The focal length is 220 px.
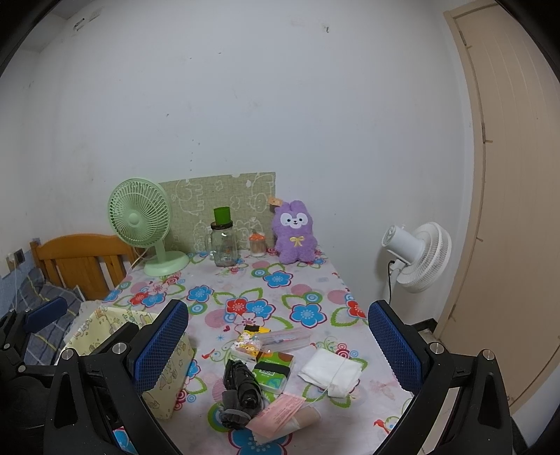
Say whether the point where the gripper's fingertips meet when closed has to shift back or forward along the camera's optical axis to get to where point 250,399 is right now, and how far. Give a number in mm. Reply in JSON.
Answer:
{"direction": "forward", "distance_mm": 77}

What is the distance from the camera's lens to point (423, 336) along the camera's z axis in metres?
1.098

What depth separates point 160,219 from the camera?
1.799 feet

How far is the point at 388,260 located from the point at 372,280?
0.121 m

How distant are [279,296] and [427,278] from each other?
0.518m

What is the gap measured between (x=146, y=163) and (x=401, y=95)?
1.068m

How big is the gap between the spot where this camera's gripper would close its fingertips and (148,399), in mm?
234

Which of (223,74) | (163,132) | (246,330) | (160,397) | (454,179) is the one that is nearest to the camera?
(160,397)

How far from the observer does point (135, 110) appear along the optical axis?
1.912 ft

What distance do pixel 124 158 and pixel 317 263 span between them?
2.733 ft

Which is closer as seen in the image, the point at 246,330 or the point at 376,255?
the point at 246,330

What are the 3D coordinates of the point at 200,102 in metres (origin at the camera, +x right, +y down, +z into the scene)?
(-0.278, -0.487, 0.617)

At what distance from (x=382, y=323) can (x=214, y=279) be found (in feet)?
1.884

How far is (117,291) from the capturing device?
53.0 centimetres

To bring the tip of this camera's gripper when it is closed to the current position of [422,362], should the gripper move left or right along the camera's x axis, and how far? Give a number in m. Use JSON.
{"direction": "right", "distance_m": 0.053}

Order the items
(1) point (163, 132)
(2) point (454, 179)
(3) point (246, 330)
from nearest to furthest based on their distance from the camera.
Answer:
(3) point (246, 330)
(1) point (163, 132)
(2) point (454, 179)

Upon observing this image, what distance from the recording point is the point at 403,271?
73.5 centimetres

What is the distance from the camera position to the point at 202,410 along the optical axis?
0.769ft

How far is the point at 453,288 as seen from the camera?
0.955m

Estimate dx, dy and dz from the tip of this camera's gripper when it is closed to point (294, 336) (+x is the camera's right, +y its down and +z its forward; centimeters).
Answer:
(2.8, 13.4, 22.6)

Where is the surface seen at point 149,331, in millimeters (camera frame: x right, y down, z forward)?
(-57, 40, 76)

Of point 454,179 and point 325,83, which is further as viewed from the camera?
point 454,179

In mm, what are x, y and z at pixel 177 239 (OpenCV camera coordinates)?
(-396, -1, 785)

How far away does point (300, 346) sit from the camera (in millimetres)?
364

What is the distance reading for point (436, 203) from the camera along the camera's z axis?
831mm

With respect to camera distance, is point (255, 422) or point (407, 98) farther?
point (407, 98)

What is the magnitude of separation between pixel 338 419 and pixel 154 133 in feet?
3.090
